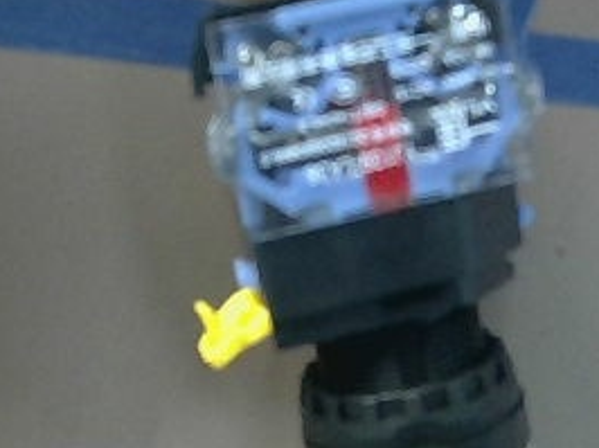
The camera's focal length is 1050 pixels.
deeper of the spot at pixel (404, 260) and the spot at pixel (289, 431):
The spot at pixel (289, 431)
deeper of the spot at pixel (586, 381) and the spot at pixel (334, 237):
The spot at pixel (586, 381)
deeper of the spot at pixel (431, 262) and the spot at pixel (539, 21):
The spot at pixel (539, 21)
camera range to the spot at pixel (278, 260):
11.3 cm
the spot at pixel (289, 431) to the spot at pixel (404, 260) dist:
5.0 cm
